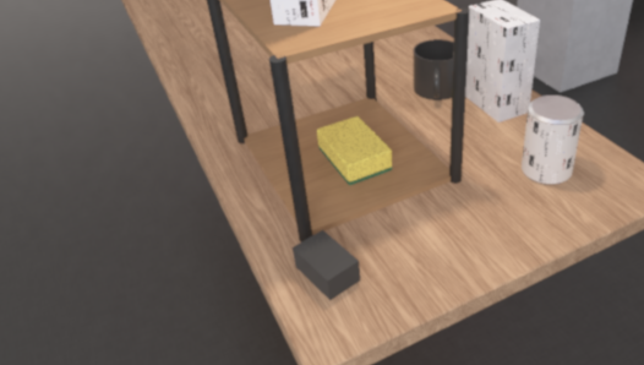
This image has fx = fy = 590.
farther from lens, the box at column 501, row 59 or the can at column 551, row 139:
the box
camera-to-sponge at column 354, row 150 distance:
0.856 metres
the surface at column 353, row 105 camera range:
1.023 metres
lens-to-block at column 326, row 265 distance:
0.702 metres
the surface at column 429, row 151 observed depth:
0.897 metres
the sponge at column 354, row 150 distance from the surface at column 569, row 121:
0.302 metres
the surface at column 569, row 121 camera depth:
0.752 metres
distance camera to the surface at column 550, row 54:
2.384 metres
